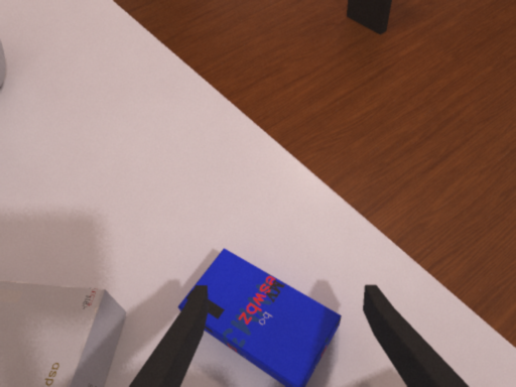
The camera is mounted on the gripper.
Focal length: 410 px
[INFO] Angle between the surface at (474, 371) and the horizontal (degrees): 0
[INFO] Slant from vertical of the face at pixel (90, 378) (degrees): 0
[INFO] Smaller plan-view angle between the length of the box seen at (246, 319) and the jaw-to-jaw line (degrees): 34
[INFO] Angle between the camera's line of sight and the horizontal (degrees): 53
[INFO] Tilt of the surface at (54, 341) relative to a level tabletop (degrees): 0
